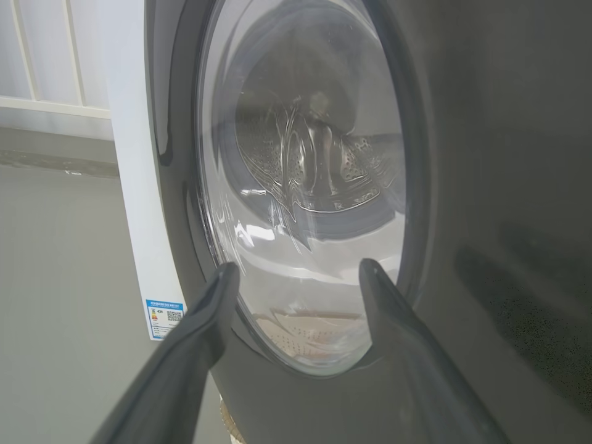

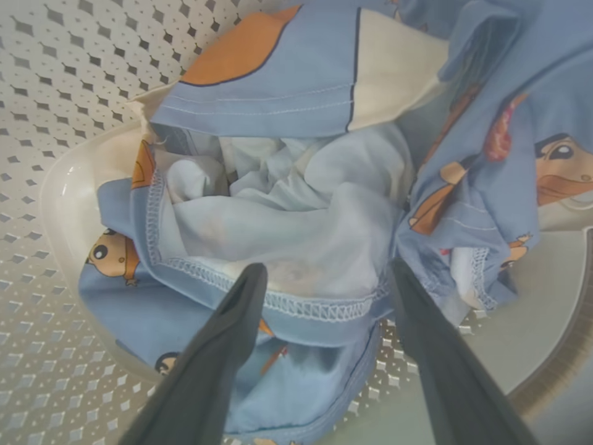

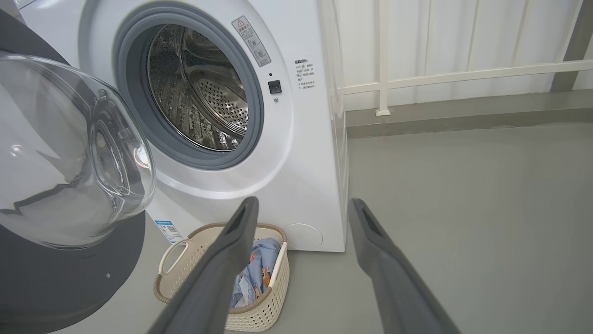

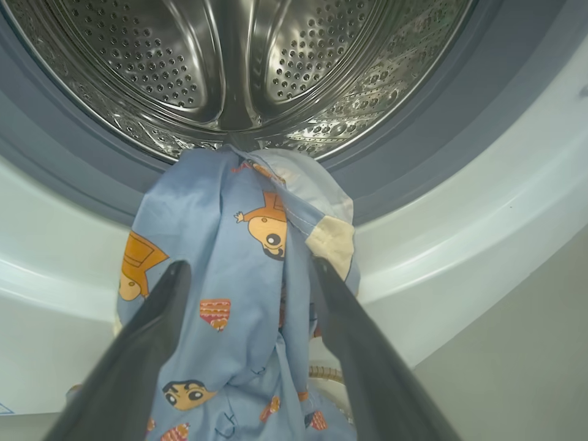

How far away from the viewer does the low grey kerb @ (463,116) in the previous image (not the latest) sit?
about 101.8 centimetres
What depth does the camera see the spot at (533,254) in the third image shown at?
about 50.9 centimetres
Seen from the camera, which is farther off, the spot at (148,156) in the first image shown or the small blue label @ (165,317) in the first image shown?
the small blue label @ (165,317) in the first image shown
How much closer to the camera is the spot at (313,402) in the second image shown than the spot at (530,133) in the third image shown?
79.4 centimetres
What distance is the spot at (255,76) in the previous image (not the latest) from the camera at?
about 40.9 centimetres
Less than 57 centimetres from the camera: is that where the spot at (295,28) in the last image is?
yes
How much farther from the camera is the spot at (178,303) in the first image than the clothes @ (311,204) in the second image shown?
42.2 centimetres
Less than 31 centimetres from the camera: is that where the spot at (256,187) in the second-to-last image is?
no
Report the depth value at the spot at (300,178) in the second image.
about 14.7 centimetres
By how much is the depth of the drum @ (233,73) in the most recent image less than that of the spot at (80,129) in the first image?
78.5 centimetres
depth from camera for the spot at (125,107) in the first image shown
about 38.6 centimetres
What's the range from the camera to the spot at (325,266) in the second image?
about 12.8 centimetres
